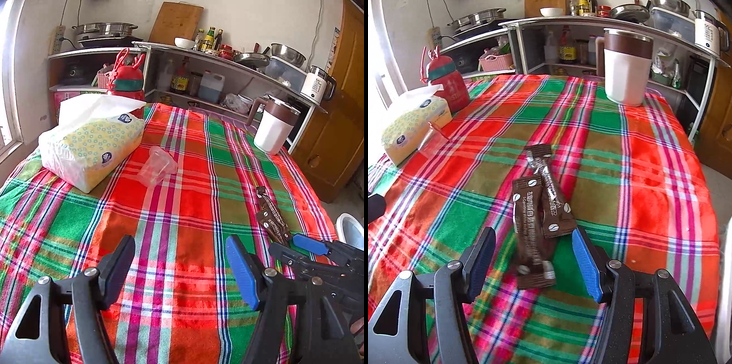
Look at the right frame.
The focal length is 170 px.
less depth (the spot at [542, 201] vs the spot at [442, 187]): spot at [542, 201]
less depth (the spot at [438, 155] vs the spot at [611, 165]): spot at [611, 165]
less depth (the spot at [647, 71] vs the plaid tablecloth near [659, 173]): plaid tablecloth near [659, 173]
less depth (the spot at [578, 135] vs the spot at [479, 325]): spot at [479, 325]
the plaid tablecloth near [659, 173] ↔ the spot at [542, 201] distance (meters): 0.13
